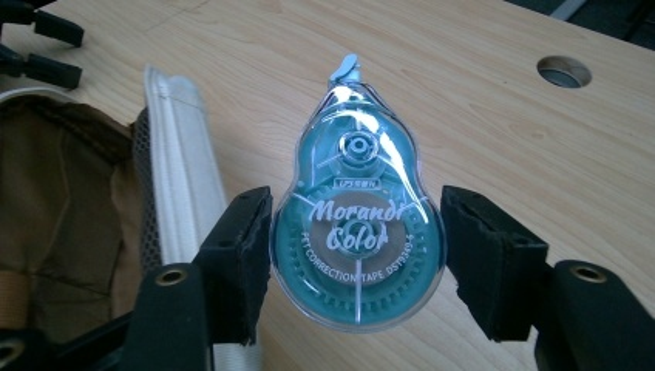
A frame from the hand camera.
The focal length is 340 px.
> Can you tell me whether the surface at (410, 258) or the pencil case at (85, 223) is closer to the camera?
surface at (410, 258)
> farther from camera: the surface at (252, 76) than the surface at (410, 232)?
yes
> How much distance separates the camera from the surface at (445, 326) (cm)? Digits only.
20.7
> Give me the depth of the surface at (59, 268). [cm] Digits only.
17.8
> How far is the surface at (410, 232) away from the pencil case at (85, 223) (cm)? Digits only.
20.9
